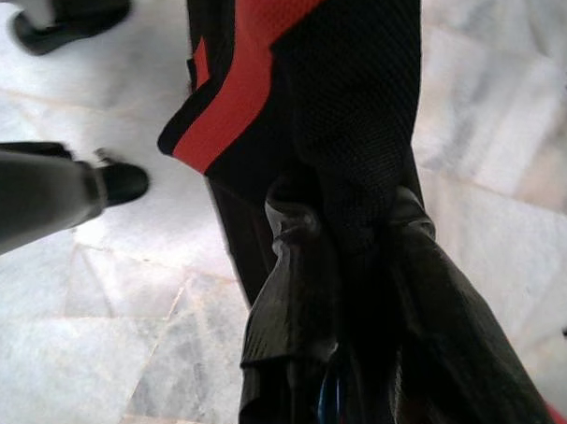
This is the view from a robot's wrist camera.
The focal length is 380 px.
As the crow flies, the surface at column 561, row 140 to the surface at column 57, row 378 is 113.3cm.
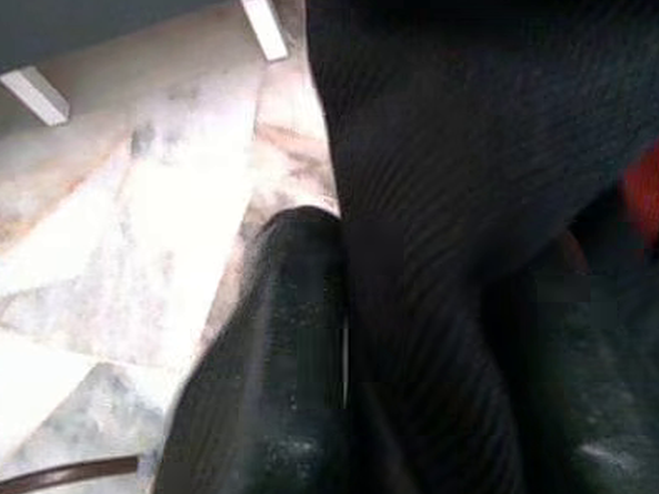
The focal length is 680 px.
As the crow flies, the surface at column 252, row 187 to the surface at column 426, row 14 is 89.8cm.
